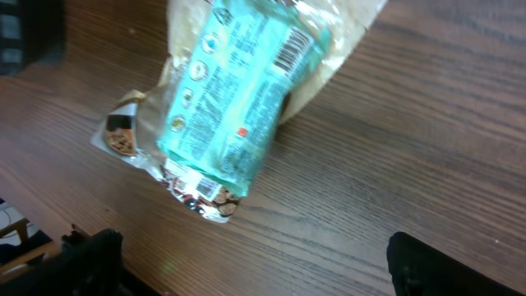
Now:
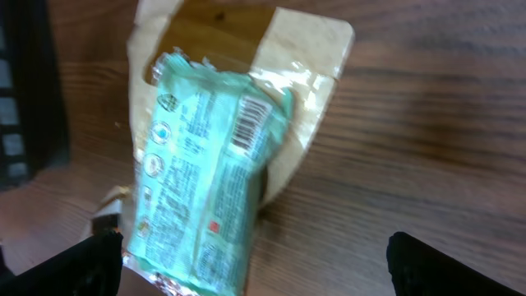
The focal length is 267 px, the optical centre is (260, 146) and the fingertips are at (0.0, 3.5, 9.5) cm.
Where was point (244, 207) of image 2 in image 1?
[275, 117]
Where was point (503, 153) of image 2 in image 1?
[471, 109]
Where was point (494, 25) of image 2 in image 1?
[496, 11]
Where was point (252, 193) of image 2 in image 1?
[279, 110]
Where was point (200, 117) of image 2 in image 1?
[250, 35]
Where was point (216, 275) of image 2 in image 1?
[238, 170]
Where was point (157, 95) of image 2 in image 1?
[212, 7]
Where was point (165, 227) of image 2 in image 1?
[201, 125]
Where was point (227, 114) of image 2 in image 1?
[274, 38]
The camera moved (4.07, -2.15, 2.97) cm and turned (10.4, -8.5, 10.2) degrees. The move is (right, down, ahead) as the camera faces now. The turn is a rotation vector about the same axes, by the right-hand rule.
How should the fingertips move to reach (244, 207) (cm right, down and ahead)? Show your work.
In image 1: (275, 117)
Lens distortion: small
With the camera's turn undone = (275, 117) rotated by (-10.4, 8.5, -10.2) degrees = (314, 160)
Parallax in x = 314 - 244 = 70 px
Pixels from centre = 314 - 260 = 54 px
Depth = (focal length · move right - pixels from centre · move ahead) / parallax = (267 · 4.07 - 54 · 2.97) / 70 = (1086.69 - 160.38) / 70 = 926.31 / 70 = 13.2 cm
Right of the camera = (x - centre x) · depth / focal length = (244 - 260) · 13.2 / 267 = -0.8 cm
Down from the camera = (y - centre y) · depth / focal length = (207 - 146) · 13.2 / 267 = 3.0 cm
Offset = (right, down, depth) - fingertips = (-0.8, 3.0, 13.2) - (0.0, 3.5, 9.5) = (-0.8, -0.5, 3.7) cm
If I closed now, would that point be between the fingertips? no
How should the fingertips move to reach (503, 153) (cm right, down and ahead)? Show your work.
In image 1: (471, 109)
Lens distortion: small
With the camera's turn undone = (471, 109) rotated by (-10.4, 8.5, -10.2) degrees = (531, 111)
Parallax in y = 111 - 153 = -42 px
Pixels from centre = 111 - 146 = -35 px
Depth = (focal length · move down - pixels from centre · move ahead) / parallax = (267 · (-2.15) - (-35) · 2.97) / (-42) = (-574.05 - (-103.95)) / (-42) = -470.1 / (-42) = 11.2 cm
Right of the camera = (x - centre x) · depth / focal length = (503 - 260) · 11.2 / 267 = 10.2 cm
Down from the camera = (y - centre y) · depth / focal length = (153 - 146) · 11.2 / 267 = 0.3 cm
Offset = (right, down, depth) - fingertips = (10.2, 0.3, 11.2) - (0.0, 3.5, 9.5) = (10.2, -3.2, 1.7) cm
If I closed now, would that point be between the fingertips? no
